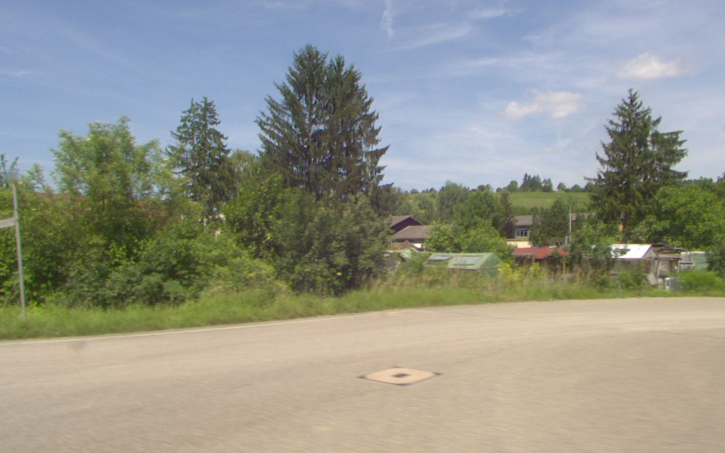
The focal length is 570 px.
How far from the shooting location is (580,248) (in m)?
25.8

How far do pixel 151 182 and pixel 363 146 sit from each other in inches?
1935

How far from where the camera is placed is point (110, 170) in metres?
16.9

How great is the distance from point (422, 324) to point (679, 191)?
181 feet

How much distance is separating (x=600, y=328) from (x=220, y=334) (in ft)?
25.3

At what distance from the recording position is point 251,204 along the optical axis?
72.2 ft

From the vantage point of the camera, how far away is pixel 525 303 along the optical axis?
18203 millimetres

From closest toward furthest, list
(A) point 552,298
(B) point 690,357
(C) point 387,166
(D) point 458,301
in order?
(B) point 690,357 < (D) point 458,301 < (A) point 552,298 < (C) point 387,166

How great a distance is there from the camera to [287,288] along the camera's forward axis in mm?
17003

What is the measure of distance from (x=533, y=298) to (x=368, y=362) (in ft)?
41.7

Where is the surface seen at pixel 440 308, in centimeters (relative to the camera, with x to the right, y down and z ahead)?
(222, 226, 1619)

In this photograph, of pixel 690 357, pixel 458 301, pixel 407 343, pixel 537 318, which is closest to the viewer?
pixel 690 357

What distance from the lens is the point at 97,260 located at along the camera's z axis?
16.1 m

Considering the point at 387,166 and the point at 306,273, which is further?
the point at 387,166

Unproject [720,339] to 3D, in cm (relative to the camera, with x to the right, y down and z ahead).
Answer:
(624, 189, 988)

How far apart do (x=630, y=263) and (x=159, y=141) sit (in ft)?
89.3

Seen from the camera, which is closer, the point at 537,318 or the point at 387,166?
the point at 537,318

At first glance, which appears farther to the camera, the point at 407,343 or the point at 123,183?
the point at 123,183

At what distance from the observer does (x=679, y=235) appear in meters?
58.6

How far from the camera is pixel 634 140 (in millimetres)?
62874

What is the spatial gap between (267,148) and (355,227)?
45.8m

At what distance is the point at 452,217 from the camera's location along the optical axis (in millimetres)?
28290

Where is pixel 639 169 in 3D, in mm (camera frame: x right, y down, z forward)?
(32031, -6318, 66738)
